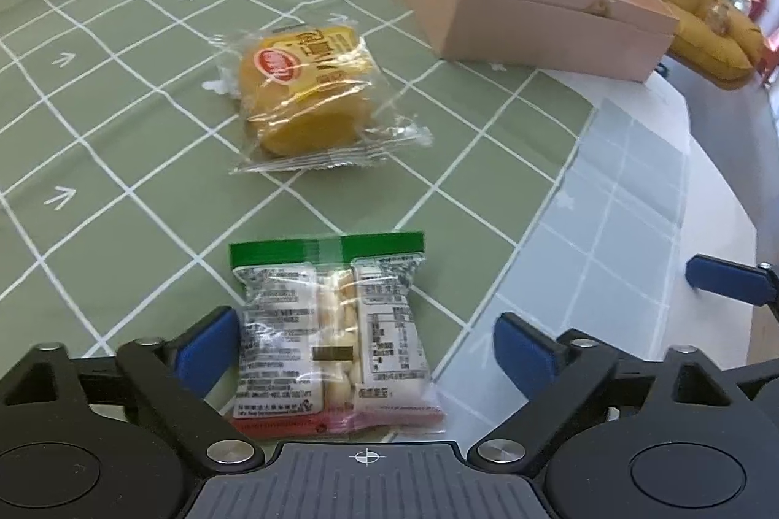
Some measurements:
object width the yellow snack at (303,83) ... 60 millimeters
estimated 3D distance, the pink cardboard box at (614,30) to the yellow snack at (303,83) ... 233 millimeters
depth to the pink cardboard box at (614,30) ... 277 millimeters
